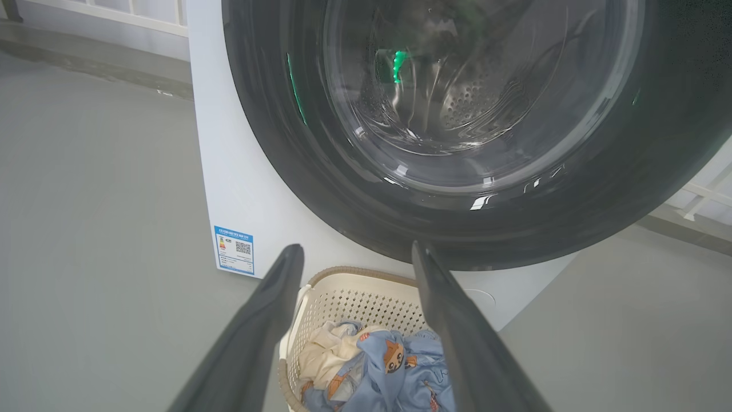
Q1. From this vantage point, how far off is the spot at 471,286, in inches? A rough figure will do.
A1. ~20 inches

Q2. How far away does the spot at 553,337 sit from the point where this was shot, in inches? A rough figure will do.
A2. ~26 inches

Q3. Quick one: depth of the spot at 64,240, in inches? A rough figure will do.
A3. ~21 inches

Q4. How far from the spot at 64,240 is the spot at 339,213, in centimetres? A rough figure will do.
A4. ~59 centimetres

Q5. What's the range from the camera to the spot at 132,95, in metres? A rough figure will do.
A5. ~1.11 metres

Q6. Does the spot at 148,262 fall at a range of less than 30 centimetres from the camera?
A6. no

